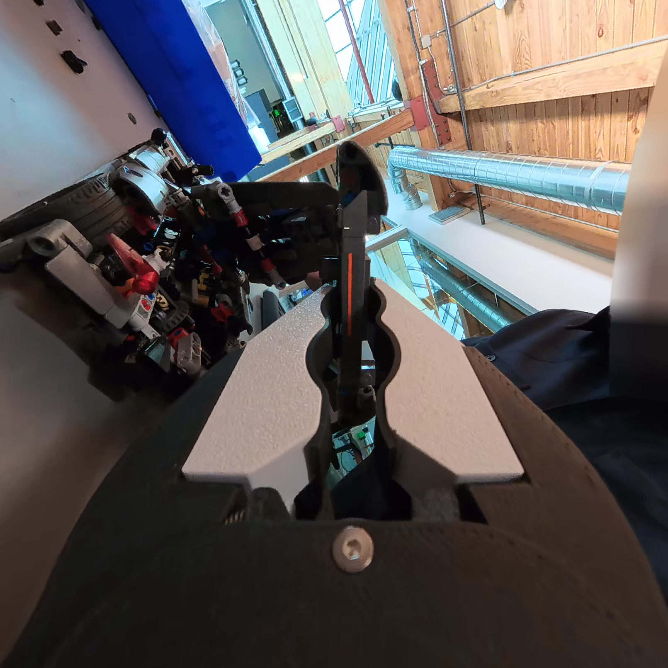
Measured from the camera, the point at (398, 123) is 375.3 cm away.
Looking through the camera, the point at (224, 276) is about 21.0 cm away.
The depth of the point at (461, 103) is 306.6 cm.
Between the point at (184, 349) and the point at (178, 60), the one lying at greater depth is the point at (178, 60).
